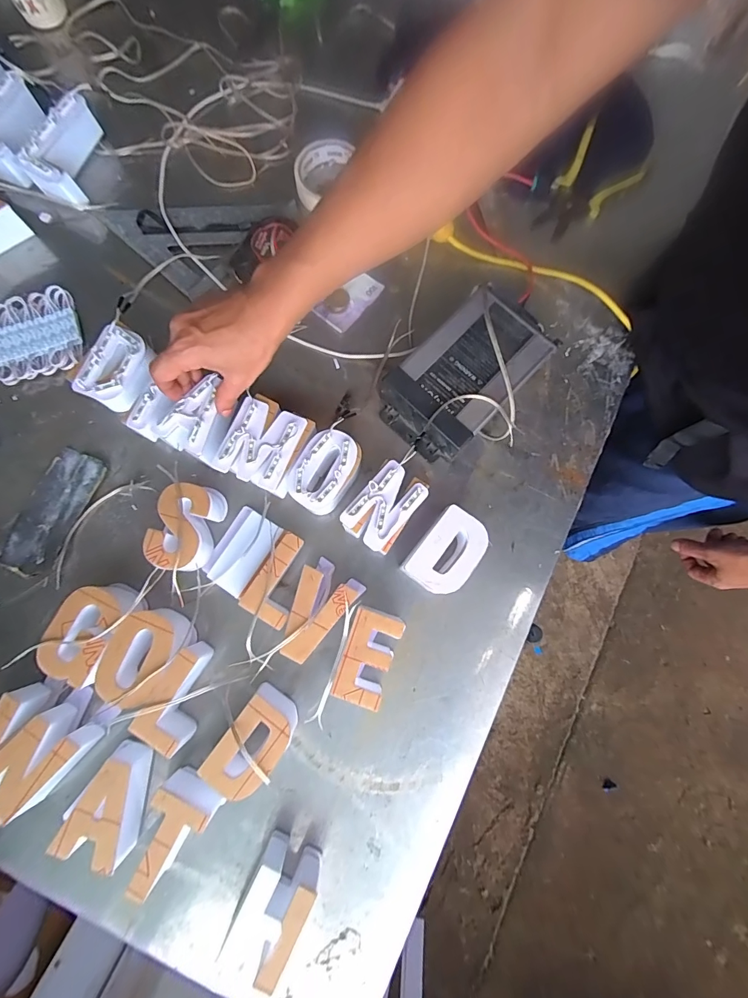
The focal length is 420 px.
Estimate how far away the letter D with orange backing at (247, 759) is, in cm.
39.0
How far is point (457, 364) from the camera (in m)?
0.44
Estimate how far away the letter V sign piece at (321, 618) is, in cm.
41.5
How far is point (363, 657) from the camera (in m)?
0.38
